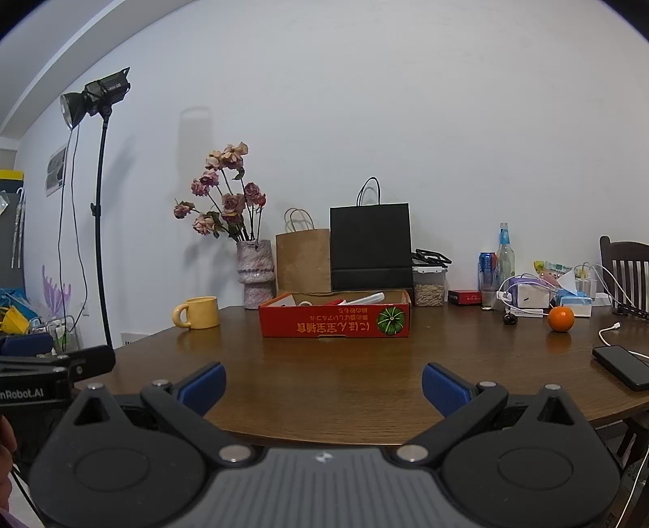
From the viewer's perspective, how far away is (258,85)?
1041 mm

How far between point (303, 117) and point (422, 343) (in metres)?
0.943

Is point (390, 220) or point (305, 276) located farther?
point (305, 276)

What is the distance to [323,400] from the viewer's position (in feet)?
1.193

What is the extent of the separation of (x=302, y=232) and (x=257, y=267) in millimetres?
198

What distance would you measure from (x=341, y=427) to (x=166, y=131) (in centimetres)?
150.1

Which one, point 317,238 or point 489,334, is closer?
point 489,334

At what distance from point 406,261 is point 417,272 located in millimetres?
49

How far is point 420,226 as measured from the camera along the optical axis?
3.256ft

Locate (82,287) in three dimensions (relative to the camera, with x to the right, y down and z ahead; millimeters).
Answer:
(-1524, -34, 1439)

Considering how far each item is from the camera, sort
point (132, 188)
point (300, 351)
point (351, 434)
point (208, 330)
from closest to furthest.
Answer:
point (351, 434), point (300, 351), point (208, 330), point (132, 188)

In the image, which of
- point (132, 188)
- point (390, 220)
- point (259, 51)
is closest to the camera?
point (390, 220)

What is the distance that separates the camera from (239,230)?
1013 millimetres

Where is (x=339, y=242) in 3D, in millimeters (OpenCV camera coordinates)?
(45, -161, 955)

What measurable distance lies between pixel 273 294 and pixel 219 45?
1.273 meters

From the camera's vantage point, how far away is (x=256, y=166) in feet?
3.587

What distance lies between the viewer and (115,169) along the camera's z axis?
1.268 meters

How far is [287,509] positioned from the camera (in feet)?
0.132

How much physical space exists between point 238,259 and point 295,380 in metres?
0.705

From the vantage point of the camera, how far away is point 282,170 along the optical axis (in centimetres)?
107.2

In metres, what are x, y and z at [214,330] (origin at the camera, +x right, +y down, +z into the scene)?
(-0.295, 0.098, 0.762)

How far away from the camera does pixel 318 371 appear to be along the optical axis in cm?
46.0

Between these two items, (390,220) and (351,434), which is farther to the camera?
(390,220)
